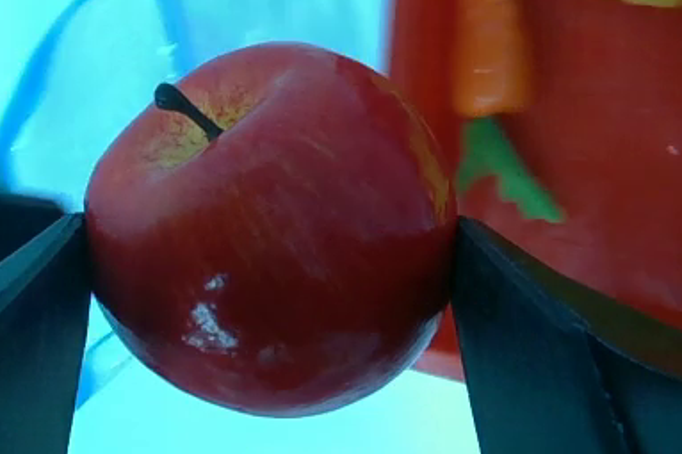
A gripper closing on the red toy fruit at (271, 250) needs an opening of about 6.7 cm.
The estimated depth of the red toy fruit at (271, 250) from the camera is 11.1 cm.
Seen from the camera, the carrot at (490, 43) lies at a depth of 34.9 cm.
